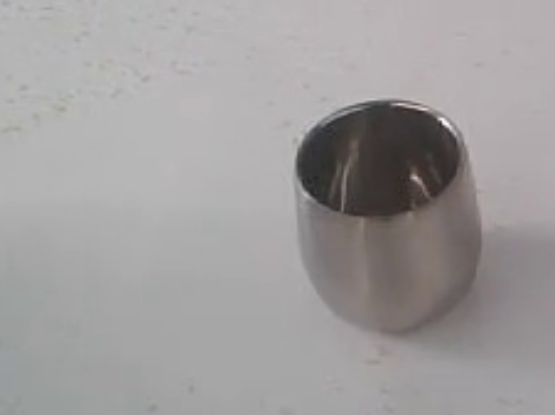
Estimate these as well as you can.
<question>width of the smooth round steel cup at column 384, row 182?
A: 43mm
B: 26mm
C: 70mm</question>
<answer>C</answer>
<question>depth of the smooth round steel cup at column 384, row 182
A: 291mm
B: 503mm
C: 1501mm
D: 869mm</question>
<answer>B</answer>
